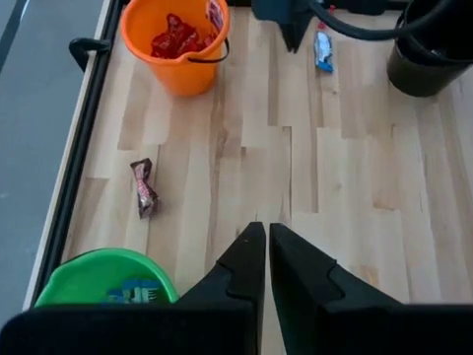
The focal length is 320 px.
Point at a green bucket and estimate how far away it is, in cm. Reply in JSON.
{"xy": [94, 274], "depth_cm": 39.9}
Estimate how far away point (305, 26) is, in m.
0.356
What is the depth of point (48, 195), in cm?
140.2
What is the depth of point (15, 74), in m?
1.657
